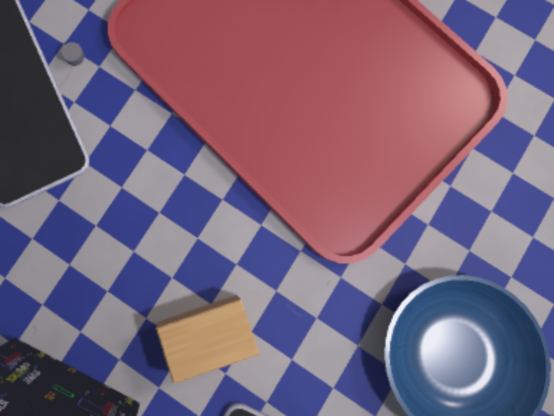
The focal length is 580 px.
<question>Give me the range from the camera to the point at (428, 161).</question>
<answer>45.9 centimeters</answer>
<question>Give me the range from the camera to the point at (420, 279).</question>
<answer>45.6 centimeters</answer>
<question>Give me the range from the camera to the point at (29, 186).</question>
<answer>40.6 centimeters</answer>
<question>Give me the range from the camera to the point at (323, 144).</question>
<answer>44.7 centimeters</answer>
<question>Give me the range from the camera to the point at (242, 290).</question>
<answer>43.5 centimeters</answer>
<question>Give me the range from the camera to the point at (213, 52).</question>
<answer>43.8 centimeters</answer>
